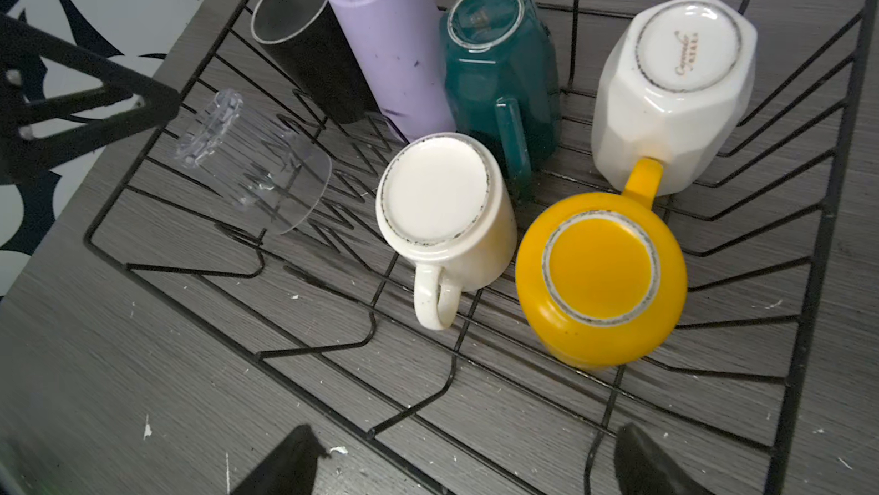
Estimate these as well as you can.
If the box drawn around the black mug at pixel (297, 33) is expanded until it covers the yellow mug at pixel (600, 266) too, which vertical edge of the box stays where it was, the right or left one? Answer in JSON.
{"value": "left"}
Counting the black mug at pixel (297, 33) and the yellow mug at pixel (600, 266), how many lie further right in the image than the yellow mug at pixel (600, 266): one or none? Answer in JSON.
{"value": "none"}
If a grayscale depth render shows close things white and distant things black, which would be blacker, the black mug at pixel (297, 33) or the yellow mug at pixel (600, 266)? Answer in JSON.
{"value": "the black mug"}
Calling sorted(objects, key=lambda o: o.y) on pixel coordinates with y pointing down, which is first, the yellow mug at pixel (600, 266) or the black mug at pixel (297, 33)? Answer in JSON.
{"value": "the black mug"}
